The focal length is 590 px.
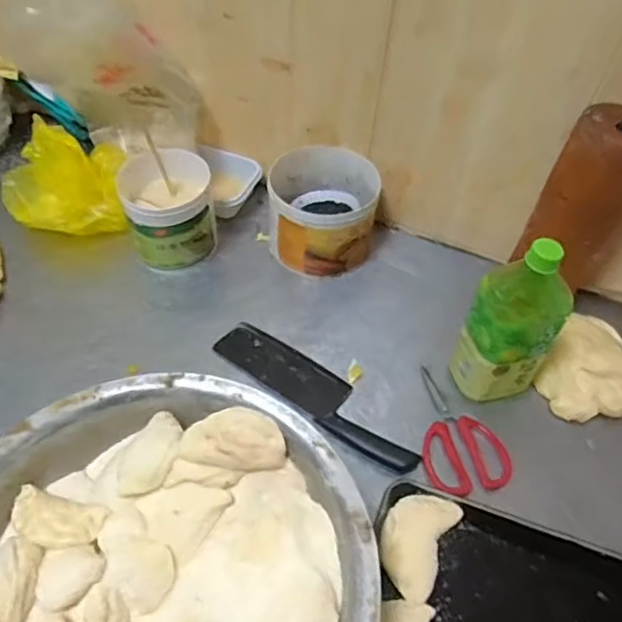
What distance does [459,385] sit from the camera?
71.7 cm

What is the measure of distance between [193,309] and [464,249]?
396mm

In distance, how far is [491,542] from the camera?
59.8 cm

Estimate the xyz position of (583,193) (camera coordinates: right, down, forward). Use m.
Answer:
(0.289, -0.124, 0.625)

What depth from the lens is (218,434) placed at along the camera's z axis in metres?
0.55

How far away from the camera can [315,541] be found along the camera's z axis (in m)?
0.53

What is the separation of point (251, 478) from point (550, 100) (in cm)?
51.9

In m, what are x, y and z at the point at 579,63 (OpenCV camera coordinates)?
(0.282, -0.260, 0.621)

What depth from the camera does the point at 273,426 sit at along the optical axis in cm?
56.1

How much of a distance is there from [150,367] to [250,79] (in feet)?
1.35

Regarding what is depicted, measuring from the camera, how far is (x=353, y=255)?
831 mm

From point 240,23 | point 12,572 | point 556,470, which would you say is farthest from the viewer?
point 240,23

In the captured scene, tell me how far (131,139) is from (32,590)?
625 millimetres

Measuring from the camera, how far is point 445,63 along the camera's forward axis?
0.69 m

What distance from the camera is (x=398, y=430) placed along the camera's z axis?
68.1cm

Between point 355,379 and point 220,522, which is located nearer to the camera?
point 220,522

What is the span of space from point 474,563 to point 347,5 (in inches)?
24.45

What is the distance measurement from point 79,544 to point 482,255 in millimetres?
628

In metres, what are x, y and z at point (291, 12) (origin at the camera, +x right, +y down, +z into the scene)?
(-0.023, -0.360, 0.718)

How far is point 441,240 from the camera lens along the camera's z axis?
87.3 cm

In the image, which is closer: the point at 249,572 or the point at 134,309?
the point at 249,572

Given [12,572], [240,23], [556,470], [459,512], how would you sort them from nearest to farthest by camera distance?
[12,572], [459,512], [556,470], [240,23]

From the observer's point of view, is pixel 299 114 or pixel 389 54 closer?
pixel 389 54
